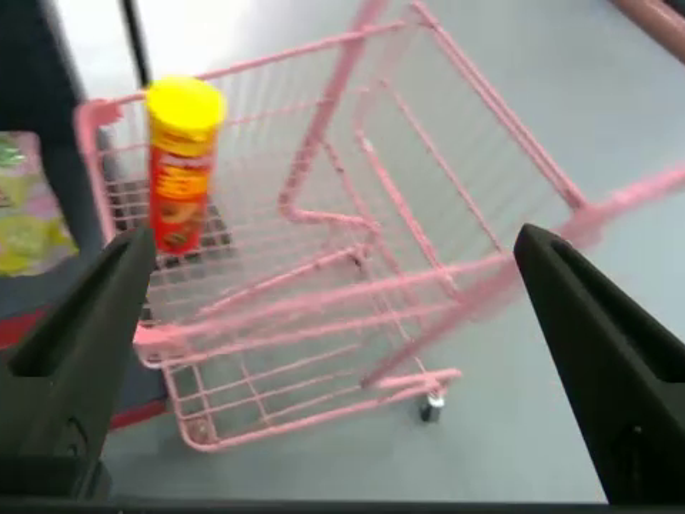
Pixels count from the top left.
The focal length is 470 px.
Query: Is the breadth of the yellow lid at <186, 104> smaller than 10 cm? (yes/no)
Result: Yes
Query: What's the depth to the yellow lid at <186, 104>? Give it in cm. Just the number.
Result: 42.3
